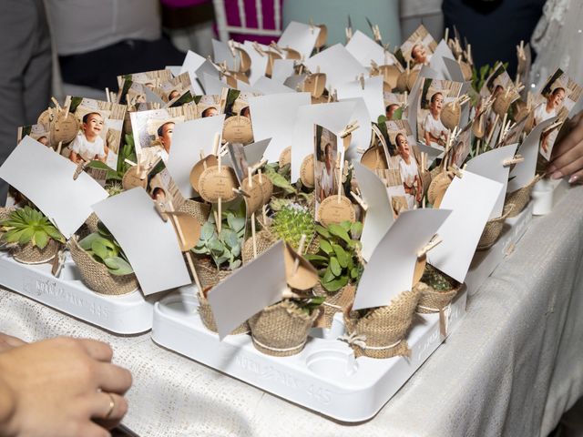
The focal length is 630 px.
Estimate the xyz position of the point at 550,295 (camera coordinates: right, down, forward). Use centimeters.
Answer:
(42, 13, 103)

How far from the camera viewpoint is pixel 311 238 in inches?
33.1

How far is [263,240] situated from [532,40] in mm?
1386

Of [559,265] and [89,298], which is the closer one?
[89,298]

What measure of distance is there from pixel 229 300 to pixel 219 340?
101 millimetres

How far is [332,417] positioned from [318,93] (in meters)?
0.74

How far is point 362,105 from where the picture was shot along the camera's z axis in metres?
1.07

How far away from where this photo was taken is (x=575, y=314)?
1.23 m

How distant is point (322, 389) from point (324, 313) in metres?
0.14

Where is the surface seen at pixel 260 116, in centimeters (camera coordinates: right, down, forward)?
(-5, -16, 101)

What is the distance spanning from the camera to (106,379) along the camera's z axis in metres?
0.62

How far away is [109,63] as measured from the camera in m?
2.47

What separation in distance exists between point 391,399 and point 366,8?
1.60 meters

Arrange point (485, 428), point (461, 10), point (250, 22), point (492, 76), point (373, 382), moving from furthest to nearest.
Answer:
1. point (250, 22)
2. point (461, 10)
3. point (492, 76)
4. point (485, 428)
5. point (373, 382)

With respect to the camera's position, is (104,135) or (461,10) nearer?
(104,135)

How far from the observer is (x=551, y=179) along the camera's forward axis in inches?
48.4

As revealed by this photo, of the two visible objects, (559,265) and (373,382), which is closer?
(373,382)

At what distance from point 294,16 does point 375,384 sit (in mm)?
1673

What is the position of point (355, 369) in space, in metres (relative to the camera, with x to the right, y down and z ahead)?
(0.07, 0.17, 0.72)

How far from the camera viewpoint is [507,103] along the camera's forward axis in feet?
3.85

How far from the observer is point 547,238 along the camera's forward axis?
109 centimetres

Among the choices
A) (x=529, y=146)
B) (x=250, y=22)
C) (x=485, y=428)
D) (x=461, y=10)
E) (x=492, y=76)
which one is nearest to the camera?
(x=485, y=428)

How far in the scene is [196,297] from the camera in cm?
85
